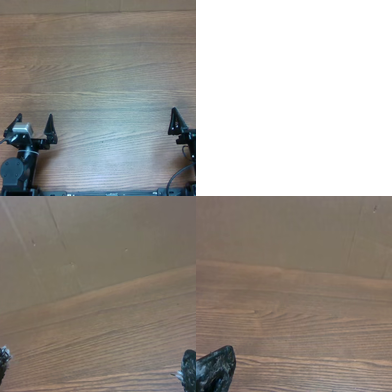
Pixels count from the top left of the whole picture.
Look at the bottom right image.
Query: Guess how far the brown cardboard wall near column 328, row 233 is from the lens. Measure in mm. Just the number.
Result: 559
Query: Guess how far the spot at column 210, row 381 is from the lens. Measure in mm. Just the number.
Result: 84
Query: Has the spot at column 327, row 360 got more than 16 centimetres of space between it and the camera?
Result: yes
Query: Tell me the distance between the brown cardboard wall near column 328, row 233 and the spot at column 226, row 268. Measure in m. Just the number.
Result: 0.337
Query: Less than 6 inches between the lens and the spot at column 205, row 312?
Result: no
